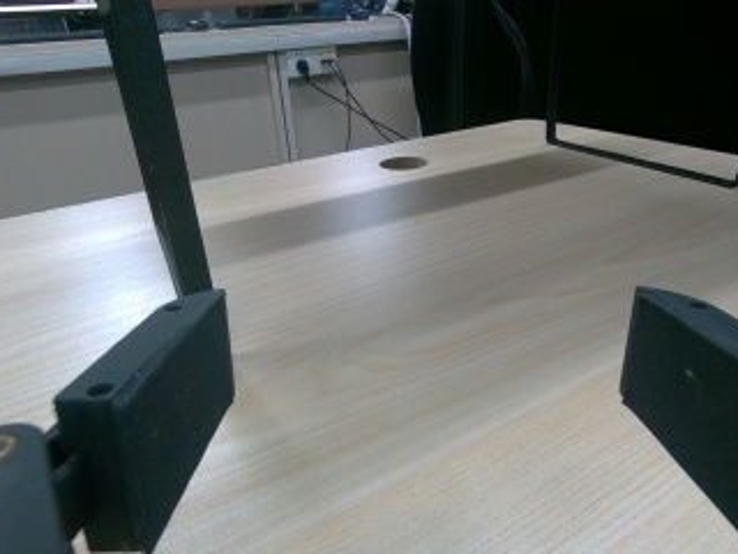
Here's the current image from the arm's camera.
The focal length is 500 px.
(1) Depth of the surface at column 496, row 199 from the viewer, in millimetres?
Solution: 482 millimetres
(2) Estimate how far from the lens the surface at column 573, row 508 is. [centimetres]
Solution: 17.8 centimetres
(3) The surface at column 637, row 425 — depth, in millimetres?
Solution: 210 millimetres
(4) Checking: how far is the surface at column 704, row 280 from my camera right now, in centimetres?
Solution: 31.5 centimetres
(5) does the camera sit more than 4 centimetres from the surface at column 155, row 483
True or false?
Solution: true
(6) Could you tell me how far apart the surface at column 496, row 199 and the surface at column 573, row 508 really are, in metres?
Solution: 0.346 metres
